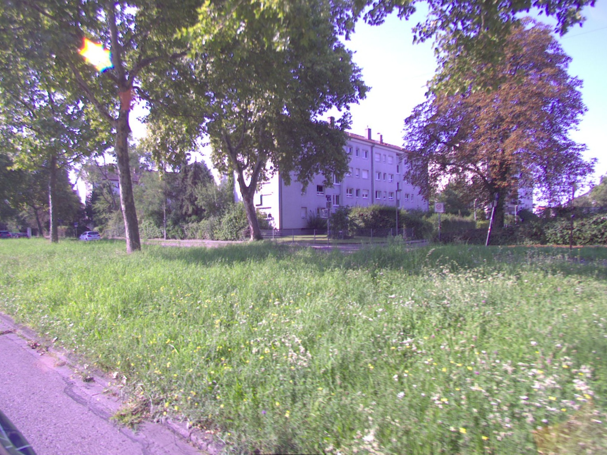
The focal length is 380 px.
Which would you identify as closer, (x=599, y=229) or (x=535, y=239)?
(x=599, y=229)

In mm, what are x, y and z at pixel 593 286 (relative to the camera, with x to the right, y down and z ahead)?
(3987, 792, 5323)

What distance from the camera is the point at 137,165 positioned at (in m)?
58.3

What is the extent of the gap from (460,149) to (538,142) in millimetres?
4813

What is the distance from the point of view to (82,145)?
74.4 feet

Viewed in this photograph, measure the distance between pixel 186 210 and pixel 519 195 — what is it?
34.0m

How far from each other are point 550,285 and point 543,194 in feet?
76.9

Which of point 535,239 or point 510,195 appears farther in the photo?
point 510,195

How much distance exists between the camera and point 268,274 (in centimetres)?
702

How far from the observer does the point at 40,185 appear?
71.6 meters

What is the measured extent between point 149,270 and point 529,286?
662 centimetres

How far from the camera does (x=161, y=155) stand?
29.5m

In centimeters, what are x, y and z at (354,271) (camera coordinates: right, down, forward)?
(87, 74, 651)

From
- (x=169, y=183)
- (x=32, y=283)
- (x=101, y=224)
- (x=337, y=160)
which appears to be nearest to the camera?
(x=32, y=283)

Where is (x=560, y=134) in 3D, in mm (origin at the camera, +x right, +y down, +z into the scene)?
(15799, -5604, 23801)

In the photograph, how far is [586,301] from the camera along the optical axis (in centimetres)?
447

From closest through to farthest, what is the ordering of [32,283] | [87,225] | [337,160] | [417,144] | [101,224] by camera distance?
[32,283] < [417,144] < [337,160] < [101,224] < [87,225]

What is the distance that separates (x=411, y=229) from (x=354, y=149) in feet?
64.2

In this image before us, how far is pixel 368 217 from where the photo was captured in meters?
39.5

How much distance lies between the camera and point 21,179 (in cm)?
4686

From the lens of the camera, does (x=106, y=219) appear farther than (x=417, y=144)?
Yes

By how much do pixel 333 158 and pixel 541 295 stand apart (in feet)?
80.8

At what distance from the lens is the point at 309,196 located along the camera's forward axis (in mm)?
45265
